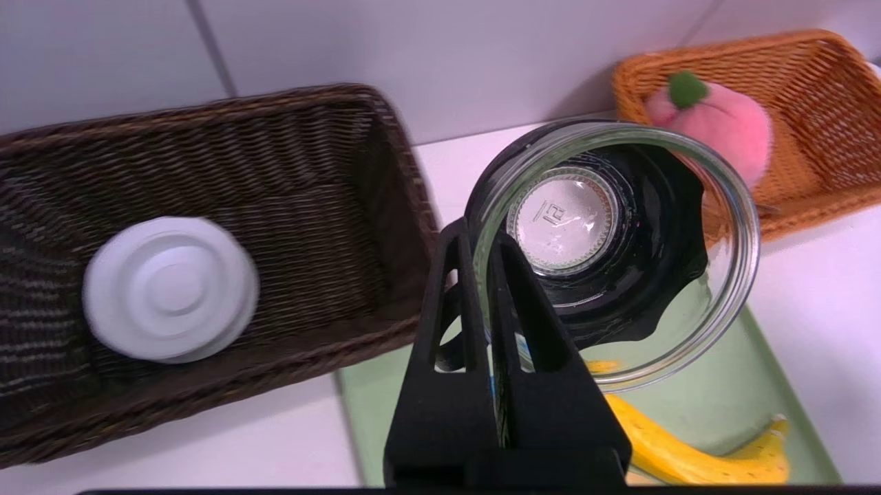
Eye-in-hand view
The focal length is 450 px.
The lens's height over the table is 15.0 in.
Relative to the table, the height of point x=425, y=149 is 0.0 in.
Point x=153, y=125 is 4.3 in above the table.
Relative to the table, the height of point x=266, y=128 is 3.6 in.
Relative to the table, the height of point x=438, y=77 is 3.8 in.
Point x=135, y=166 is 3.0 in above the table.
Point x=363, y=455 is 0.0 in above the table.
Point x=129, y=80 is 5.3 in above the table.
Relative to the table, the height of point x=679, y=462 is 1.5 in.
